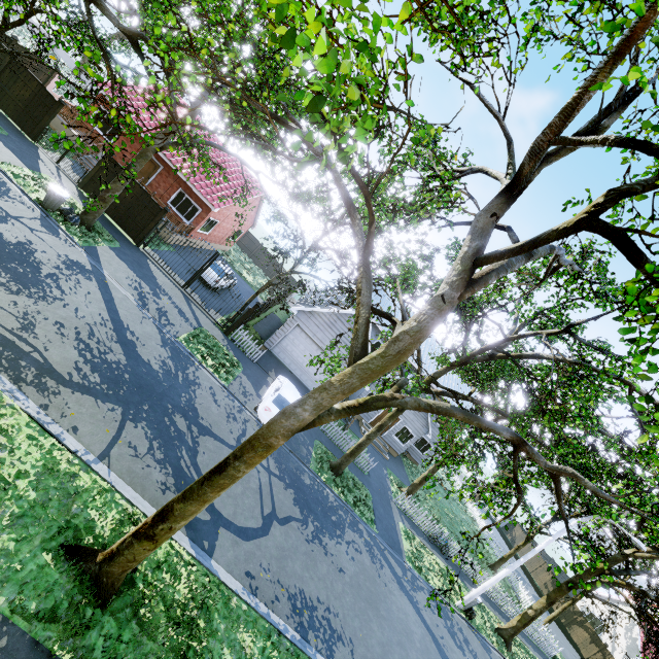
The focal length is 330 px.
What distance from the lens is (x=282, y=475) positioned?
13180mm

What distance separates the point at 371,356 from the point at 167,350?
10.7 meters

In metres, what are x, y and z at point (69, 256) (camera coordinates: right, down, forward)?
(-9.88, -2.76, 12.52)

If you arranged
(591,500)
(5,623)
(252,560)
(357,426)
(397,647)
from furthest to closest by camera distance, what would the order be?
1. (357,426)
2. (591,500)
3. (397,647)
4. (252,560)
5. (5,623)

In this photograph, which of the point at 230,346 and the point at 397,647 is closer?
the point at 397,647

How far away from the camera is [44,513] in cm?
612

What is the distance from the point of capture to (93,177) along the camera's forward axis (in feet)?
55.7

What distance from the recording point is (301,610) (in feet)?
30.1

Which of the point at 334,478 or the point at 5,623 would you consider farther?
the point at 334,478

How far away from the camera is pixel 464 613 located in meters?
17.0

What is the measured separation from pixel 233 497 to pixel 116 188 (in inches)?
546

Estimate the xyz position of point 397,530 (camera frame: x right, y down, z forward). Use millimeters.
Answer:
(3689, 10844, 17750)

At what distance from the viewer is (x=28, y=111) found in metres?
16.5

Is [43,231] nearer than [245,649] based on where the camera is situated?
No

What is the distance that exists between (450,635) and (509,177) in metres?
18.3

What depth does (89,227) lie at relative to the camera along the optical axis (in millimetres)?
14836

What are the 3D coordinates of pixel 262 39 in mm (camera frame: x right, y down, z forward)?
(-1650, -7092, 8062)

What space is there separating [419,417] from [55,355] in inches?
933

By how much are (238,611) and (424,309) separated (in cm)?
828

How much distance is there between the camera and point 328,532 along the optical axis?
12.8 m

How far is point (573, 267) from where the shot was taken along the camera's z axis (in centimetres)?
866

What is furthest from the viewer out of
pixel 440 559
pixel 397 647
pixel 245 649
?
pixel 440 559

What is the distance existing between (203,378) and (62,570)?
835 centimetres
